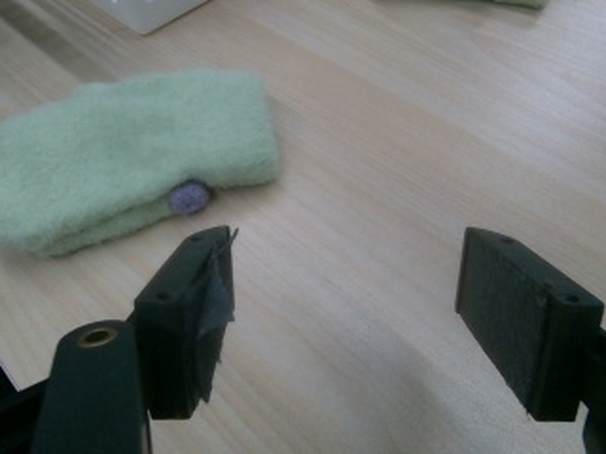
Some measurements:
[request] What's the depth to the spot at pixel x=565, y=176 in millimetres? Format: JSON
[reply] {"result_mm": 165}
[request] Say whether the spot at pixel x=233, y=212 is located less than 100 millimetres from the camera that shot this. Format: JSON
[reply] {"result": false}
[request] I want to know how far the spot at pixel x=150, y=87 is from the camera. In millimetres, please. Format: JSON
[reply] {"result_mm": 177}
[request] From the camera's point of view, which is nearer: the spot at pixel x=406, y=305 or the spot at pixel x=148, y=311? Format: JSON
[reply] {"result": "spot at pixel x=148, y=311"}
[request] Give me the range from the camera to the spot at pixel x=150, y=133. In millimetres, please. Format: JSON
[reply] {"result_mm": 161}
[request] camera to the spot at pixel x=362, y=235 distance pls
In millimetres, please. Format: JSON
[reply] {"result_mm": 156}
